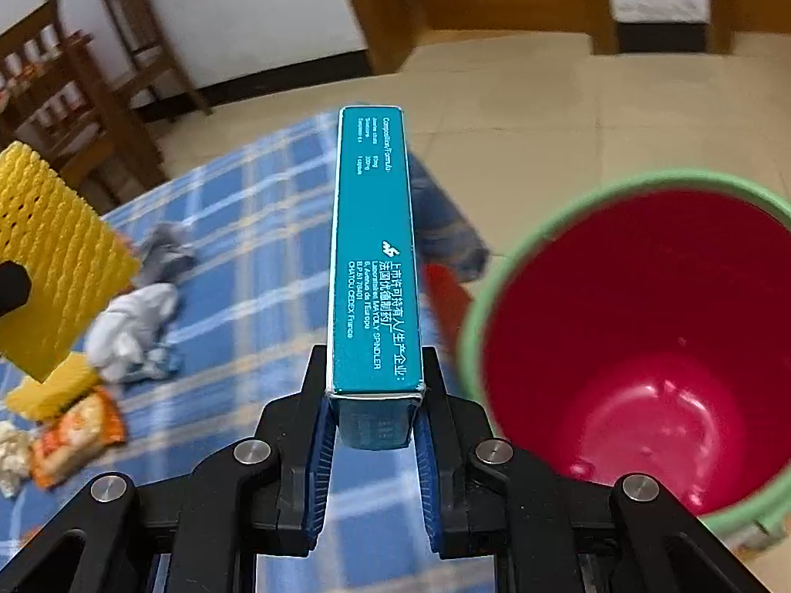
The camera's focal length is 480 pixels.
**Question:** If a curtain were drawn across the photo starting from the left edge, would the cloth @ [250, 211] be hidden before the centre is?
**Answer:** Yes

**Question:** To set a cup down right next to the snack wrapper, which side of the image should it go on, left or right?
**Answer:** Left

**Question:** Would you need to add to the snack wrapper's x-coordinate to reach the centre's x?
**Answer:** Yes

